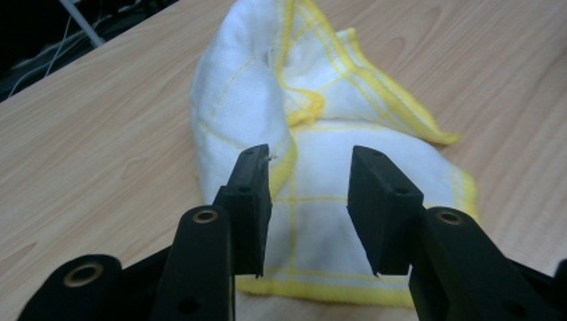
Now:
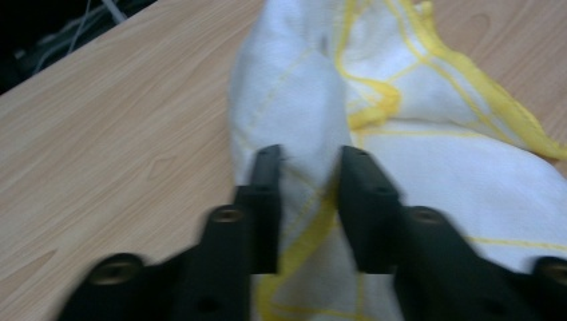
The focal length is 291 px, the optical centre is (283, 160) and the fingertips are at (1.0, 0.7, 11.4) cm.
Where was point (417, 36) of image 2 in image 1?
[340, 59]
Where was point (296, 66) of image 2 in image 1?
[244, 69]
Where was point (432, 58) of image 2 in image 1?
[349, 73]
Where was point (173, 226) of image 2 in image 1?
[143, 215]
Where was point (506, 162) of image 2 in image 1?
[400, 147]
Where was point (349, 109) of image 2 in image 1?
[286, 110]
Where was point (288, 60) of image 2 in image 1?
[238, 65]
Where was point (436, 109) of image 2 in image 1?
[350, 108]
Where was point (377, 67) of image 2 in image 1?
[310, 81]
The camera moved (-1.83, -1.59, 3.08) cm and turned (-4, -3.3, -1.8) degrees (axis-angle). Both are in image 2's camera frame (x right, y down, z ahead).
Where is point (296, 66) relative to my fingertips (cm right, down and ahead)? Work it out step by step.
In image 1: (244, 69)
Lens distortion: small
With the camera's turn undone = (244, 69) rotated by (4, 3.3, 1.8) degrees = (263, 46)
Disparity in x = 263 − 296 = -33 px
Pixels from centre = 263 − 283 = -20 px
Depth = (focal length × move right − pixels from centre × move ahead) ÷ disparity = (291 × (-1.83) − (-20) × 3.08) ÷ (-33) = (-532.53 − (-61.6)) ÷ (-33) = -470.93 ÷ (-33) = 14.3 cm
Right of the camera = (x − centre x) × depth ÷ focal length = (296 − 283) × 14.3 ÷ 291 = 0.6 cm
Down from the camera = (y − centre y) × depth ÷ focal length = (66 − 160) × 14.3 ÷ 291 = -4.6 cm
Offset = (right, down, depth) − fingertips = (0.6, -4.6, 14.3) − (1.0, 0.7, 11.4) = (-0.4, -5.3, 2.9) cm
If I closed now, would that point be between the fingertips? no
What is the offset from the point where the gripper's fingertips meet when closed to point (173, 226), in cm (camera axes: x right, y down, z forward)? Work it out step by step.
In image 1: (143, 215)
Lens distortion: small
With the camera's turn undone = (143, 215) rotated by (4, 3.3, 1.8) degrees = (163, 189)
Disparity in y = 189 − 226 = -37 px
Pixels from centre = 189 − 160 = 29 px
Depth = (focal length × move down − pixels from centre × move ahead) ÷ disparity = (291 × (-1.59) − 29 × 3.08) ÷ (-37) = (-462.69 − 89.32) ÷ (-37) = -552.01 ÷ (-37) = 14.9 cm
Right of the camera = (x − centre x) × depth ÷ focal length = (173 − 283) × 14.9 ÷ 291 = -5.6 cm
Down from the camera = (y − centre y) × depth ÷ focal length = (226 − 160) × 14.9 ÷ 291 = 3.4 cm
Offset = (right, down, depth) − fingertips = (-5.6, 3.4, 14.9) − (1.0, 0.7, 11.4) = (-6.6, 2.7, 3.5) cm
If I closed now, would that point be between the fingertips? no
